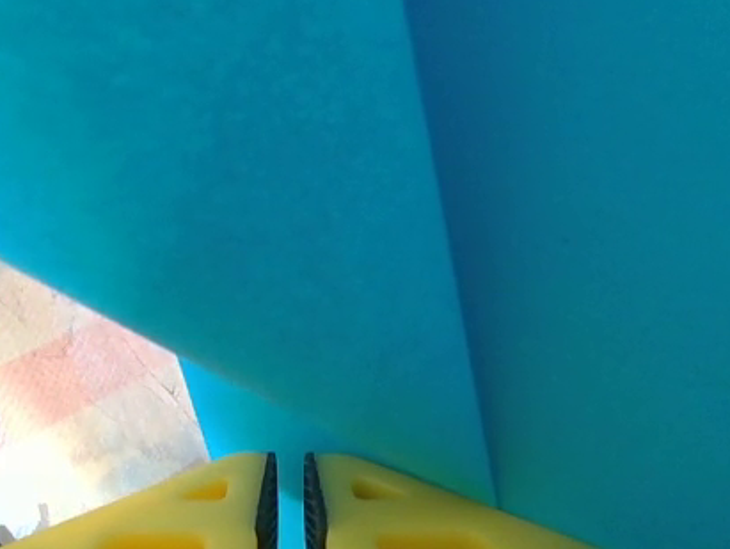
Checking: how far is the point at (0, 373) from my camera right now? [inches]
9.3 inches
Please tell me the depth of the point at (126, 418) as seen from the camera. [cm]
15.3 centimeters
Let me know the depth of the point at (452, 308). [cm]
6.7 centimeters
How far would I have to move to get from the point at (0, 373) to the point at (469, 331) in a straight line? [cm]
21.9 centimeters
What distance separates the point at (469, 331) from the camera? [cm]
6.7 centimeters
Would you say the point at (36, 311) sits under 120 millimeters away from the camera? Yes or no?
No
